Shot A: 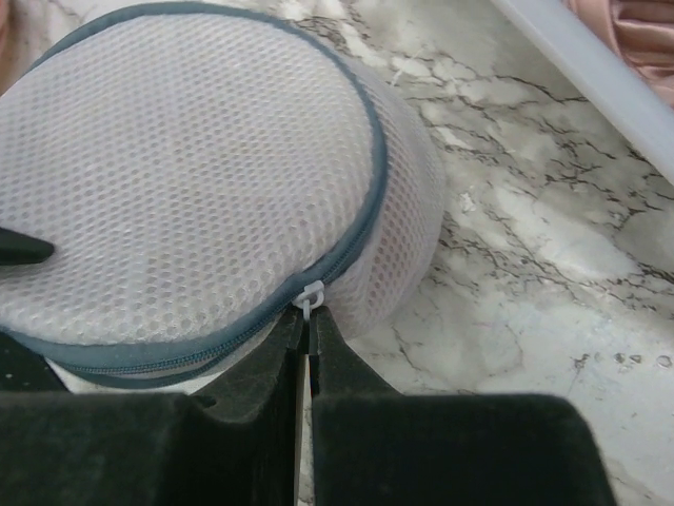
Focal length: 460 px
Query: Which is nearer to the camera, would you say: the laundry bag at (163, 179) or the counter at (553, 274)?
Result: The laundry bag
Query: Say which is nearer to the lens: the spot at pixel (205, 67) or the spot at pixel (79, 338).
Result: The spot at pixel (79, 338)
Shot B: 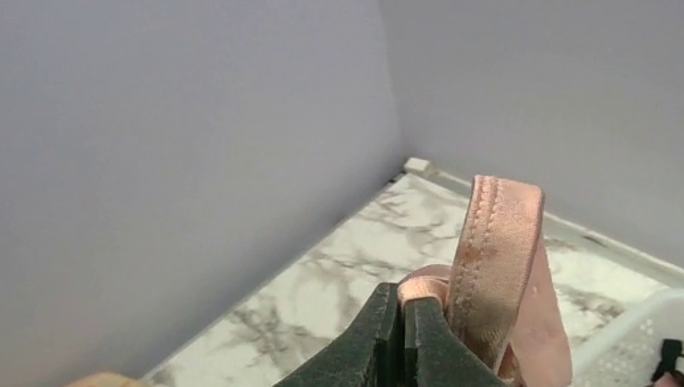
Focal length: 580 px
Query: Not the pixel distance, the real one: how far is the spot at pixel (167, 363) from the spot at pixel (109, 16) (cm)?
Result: 40.8 centimetres
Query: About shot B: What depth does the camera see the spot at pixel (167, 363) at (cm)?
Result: 74.1 centimetres
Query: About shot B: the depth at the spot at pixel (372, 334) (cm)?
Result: 10.5 centimetres
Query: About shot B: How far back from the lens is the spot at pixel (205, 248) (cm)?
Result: 78.0 centimetres
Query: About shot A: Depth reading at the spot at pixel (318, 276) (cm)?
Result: 14.0 centimetres
